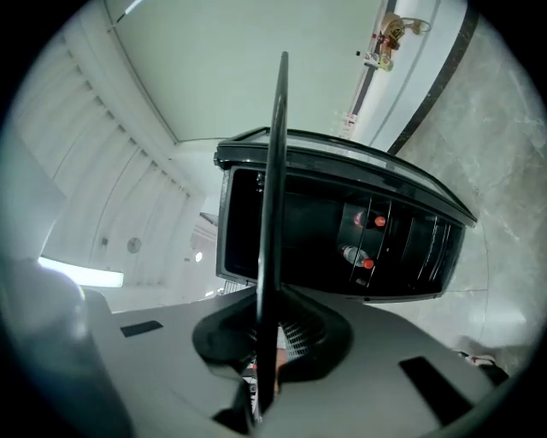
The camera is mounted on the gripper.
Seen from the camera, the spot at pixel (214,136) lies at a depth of 5 ft.
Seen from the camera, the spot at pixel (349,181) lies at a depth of 1 ft.
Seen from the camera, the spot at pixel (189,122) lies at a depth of 4 ft.
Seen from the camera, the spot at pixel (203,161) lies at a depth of 5 ft.
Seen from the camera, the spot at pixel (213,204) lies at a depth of 11 ft.
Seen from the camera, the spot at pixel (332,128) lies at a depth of 4 ft.
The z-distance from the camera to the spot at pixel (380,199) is 1 ft.
